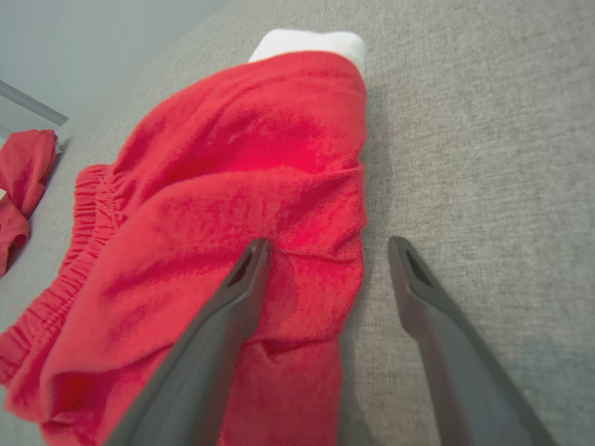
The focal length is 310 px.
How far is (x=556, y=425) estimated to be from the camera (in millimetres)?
64

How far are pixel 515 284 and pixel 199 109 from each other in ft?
0.368

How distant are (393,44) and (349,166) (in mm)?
69

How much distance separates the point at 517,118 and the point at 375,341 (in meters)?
0.082

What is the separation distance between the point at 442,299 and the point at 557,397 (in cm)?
3.4

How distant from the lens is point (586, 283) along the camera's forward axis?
69 mm

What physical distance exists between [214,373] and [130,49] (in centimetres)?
85.5

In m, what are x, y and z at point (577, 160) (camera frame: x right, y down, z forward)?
(0.077, -0.017, 0.077)

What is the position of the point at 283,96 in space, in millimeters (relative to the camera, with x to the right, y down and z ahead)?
(-4, -40, 97)

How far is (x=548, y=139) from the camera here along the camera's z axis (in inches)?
3.26

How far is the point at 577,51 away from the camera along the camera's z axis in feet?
0.282

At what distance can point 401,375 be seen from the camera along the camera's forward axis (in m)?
0.085

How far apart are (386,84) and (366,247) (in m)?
0.067

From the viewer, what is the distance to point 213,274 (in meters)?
0.109

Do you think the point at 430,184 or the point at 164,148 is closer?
the point at 430,184

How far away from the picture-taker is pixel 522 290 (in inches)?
2.97

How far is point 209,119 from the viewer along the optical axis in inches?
4.12

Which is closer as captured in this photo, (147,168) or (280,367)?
(280,367)

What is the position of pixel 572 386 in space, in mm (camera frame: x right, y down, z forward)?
(64, 39, 65)

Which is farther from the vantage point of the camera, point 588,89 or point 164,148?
point 164,148

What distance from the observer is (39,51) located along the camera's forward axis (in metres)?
0.732
